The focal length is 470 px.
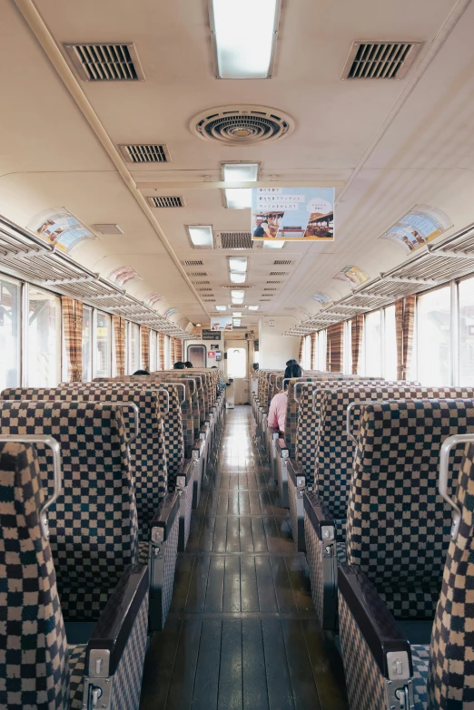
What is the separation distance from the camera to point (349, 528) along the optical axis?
179 cm

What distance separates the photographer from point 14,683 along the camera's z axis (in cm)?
108

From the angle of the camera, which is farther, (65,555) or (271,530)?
(271,530)

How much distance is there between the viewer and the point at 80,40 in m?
2.50

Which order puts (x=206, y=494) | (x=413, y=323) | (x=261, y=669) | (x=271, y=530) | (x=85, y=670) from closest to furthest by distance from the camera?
(x=85, y=670)
(x=261, y=669)
(x=271, y=530)
(x=206, y=494)
(x=413, y=323)

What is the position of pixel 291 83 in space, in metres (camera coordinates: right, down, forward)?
(0.34, -1.70, 2.92)

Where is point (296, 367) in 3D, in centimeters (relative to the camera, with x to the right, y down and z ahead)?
(83, 18, 649)

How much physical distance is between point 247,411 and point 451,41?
13570 millimetres

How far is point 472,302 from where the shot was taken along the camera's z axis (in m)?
6.79

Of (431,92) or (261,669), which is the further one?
(431,92)

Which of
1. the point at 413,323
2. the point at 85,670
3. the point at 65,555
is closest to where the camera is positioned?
the point at 85,670

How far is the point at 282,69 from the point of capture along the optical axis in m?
2.77

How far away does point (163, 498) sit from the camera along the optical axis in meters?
2.61

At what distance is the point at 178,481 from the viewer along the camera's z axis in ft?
10.4

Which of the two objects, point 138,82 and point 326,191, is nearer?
point 138,82

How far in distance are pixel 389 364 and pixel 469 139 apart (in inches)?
275

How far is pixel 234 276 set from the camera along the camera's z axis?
371 inches

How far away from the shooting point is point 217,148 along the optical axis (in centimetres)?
383

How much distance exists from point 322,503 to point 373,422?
1.11m

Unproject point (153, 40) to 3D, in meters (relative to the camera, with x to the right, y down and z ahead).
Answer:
(-0.45, -1.70, 2.52)

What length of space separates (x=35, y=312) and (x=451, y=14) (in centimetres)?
671

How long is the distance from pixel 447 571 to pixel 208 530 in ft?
10.8

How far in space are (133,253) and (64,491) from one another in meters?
6.03
